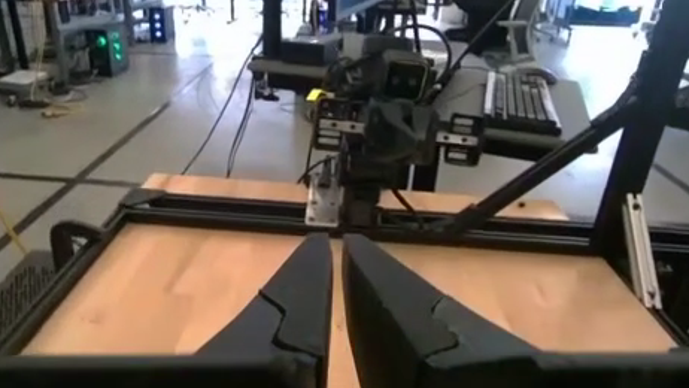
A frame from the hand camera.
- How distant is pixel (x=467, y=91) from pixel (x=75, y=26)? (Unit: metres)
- 3.60 m
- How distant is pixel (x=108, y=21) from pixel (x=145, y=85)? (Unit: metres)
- 0.63 m
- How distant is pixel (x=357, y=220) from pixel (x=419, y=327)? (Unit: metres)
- 0.66 m
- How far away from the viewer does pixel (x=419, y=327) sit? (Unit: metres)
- 0.07 m
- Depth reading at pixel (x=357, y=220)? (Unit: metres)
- 0.73 m
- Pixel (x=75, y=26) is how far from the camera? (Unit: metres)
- 3.63 m
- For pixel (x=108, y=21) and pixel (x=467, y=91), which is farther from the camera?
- pixel (x=108, y=21)
